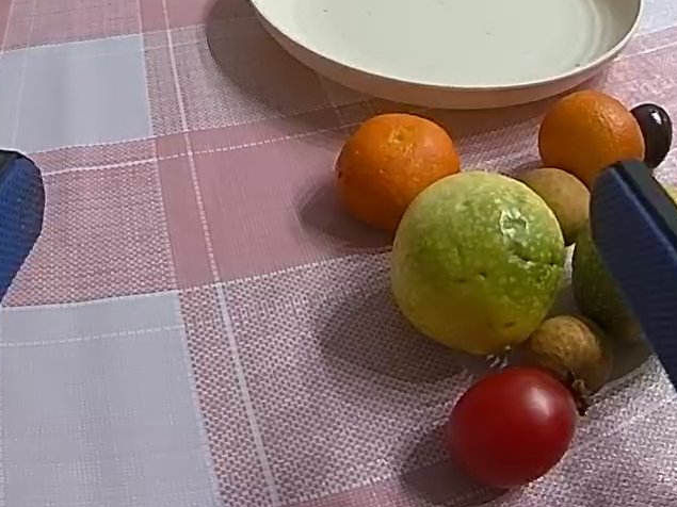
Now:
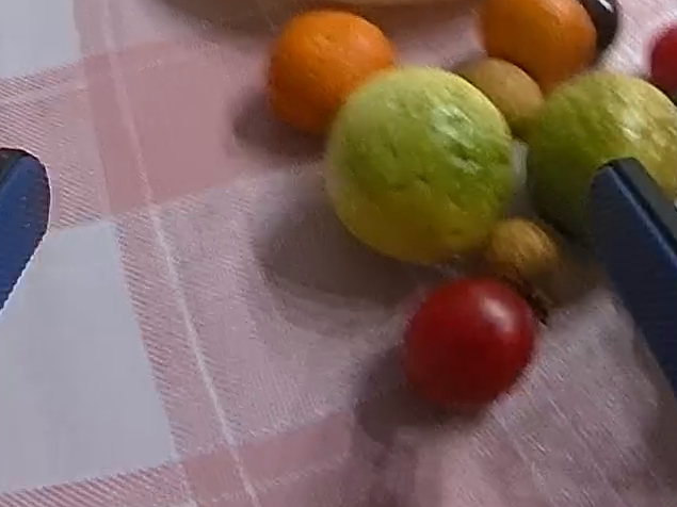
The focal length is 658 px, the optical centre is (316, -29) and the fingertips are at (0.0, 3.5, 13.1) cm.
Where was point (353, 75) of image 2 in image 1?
[419, 174]
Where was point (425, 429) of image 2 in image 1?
[463, 504]
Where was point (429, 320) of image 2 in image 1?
[474, 402]
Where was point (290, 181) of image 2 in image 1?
[351, 269]
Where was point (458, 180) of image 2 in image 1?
[514, 276]
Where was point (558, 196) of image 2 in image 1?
[603, 296]
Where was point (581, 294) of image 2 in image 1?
[618, 388]
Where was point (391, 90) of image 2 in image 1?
[458, 190]
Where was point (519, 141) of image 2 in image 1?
[570, 244]
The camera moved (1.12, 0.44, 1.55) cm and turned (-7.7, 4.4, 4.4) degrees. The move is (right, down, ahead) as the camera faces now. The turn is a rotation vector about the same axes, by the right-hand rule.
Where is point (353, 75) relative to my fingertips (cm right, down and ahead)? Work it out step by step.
In image 1: (419, 174)
Lens distortion: too large to triangulate
Depth ≈ 22.1 cm
Right of the camera = (x − centre x) × depth ÷ focal length = (353 − 316) × 22.1 ÷ 658 = 1.2 cm
Down from the camera = (y − centre y) × depth ÷ focal length = (75 − (-29)) × 22.1 ÷ 658 = 3.5 cm
From the fingertips = (right, down, depth) − fingertips = (1.2, 3.5, 22.1) − (0.0, 3.5, 13.1) = (1.2, 0.0, 9.0) cm
Between the fingers? no
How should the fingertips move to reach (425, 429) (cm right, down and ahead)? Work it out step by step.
In image 1: (463, 504)
Lens distortion: too large to triangulate
Depth ≈ 14.5 cm
Right of the camera ≈ 3.0 cm
Down from the camera ≈ 12.5 cm
From the fingertips = (right, down, depth) − fingertips = (3.0, 12.5, 14.5) − (0.0, 3.5, 13.1) = (3.0, 9.0, 1.4) cm
Between the fingers? no
